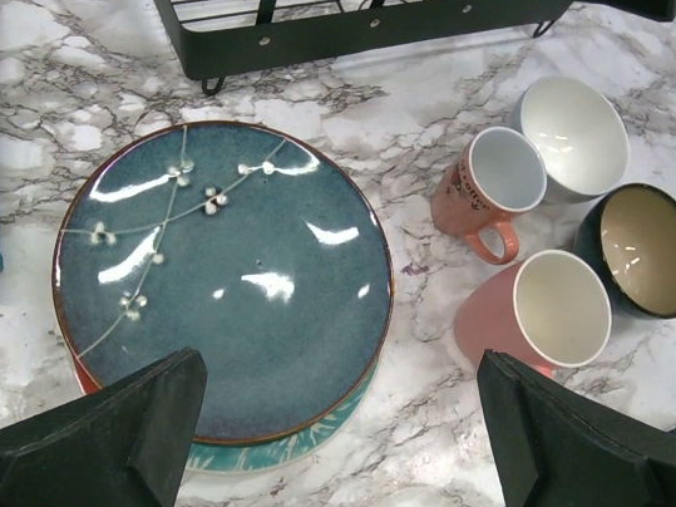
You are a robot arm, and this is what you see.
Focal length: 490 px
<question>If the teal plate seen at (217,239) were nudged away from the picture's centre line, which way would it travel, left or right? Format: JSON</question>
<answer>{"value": "left"}</answer>
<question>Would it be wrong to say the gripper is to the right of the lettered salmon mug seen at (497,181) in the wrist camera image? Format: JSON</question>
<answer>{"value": "yes"}</answer>
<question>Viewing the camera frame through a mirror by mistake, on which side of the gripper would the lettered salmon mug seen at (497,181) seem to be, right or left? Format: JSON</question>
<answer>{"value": "left"}</answer>
